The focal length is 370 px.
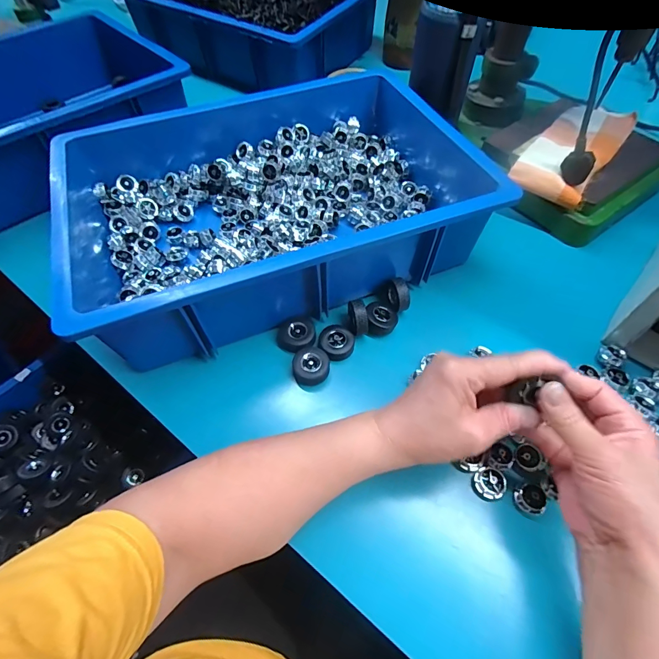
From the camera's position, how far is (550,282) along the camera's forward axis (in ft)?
1.76

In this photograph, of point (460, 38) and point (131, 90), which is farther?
point (131, 90)

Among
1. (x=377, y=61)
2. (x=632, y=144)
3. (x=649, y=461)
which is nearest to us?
(x=649, y=461)

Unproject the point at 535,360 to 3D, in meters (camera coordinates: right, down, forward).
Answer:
(0.146, 0.022, 0.264)

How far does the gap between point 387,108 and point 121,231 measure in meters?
0.41

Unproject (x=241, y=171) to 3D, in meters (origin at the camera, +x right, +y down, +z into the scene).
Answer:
(-0.118, -0.212, 0.501)

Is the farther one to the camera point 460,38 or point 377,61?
point 377,61

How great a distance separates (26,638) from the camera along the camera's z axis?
178 millimetres

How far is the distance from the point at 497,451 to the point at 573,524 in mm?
78

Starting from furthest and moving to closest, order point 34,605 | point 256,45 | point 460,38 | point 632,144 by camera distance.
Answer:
point 256,45 → point 632,144 → point 460,38 → point 34,605

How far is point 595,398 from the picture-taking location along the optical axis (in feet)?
0.90

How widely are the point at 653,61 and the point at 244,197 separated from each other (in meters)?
0.84

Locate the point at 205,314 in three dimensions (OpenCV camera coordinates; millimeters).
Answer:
(-114, -14, 347)

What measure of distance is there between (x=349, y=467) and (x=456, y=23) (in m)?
0.53

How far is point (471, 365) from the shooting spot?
0.873 ft

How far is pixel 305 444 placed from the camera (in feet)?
0.95

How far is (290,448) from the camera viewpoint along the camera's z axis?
0.940 ft

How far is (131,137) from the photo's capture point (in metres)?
0.50

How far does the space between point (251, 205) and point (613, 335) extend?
17.96 inches

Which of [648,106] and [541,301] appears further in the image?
[648,106]

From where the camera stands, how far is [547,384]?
0.869 ft

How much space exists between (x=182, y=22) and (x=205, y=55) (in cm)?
6.2

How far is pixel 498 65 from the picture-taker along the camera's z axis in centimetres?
56.8
